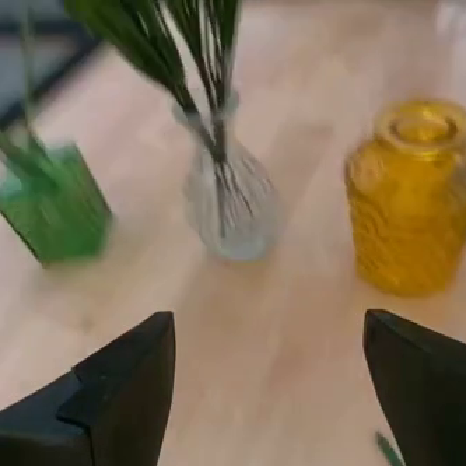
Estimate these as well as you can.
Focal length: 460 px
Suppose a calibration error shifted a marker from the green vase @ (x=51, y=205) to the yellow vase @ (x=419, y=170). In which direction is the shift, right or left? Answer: right
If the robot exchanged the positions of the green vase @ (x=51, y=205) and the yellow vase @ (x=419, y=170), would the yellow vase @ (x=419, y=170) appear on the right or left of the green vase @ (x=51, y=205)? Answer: left
